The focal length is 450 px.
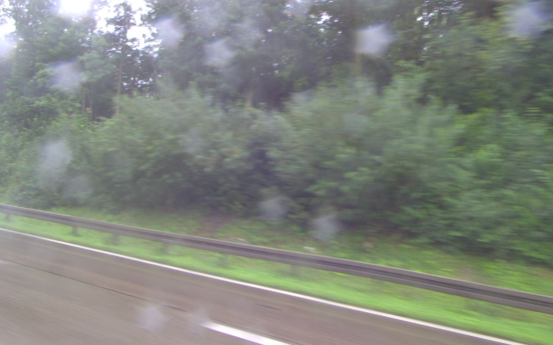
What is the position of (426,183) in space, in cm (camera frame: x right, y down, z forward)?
(443, 33, 1347)

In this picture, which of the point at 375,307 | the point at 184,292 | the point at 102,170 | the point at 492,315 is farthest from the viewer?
the point at 102,170

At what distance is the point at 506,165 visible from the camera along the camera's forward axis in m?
14.6

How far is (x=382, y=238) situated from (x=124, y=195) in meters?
11.9

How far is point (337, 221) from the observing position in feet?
50.8

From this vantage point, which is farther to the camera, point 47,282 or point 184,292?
point 184,292

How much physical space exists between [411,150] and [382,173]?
1.10 m

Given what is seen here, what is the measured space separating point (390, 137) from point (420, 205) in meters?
2.32

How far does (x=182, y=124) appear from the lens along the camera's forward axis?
1825 centimetres

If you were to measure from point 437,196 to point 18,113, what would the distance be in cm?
3173

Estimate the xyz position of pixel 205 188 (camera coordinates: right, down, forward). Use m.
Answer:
(-2.79, 0.62, 17.45)

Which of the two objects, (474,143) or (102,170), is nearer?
(474,143)

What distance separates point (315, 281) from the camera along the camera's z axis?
1069 centimetres

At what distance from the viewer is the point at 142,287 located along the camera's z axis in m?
7.79

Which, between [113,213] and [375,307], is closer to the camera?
[375,307]

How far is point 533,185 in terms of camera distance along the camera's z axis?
14023mm

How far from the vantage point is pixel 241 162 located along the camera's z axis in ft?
53.3

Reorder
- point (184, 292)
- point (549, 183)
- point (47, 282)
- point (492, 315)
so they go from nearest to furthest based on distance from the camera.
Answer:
point (47, 282)
point (184, 292)
point (492, 315)
point (549, 183)

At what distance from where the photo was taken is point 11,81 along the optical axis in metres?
34.2

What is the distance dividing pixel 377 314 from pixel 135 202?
564 inches

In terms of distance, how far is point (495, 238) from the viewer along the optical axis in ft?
40.8

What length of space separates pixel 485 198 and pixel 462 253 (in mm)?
1865

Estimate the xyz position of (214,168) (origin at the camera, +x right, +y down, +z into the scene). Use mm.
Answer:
(-2311, -118, 16618)
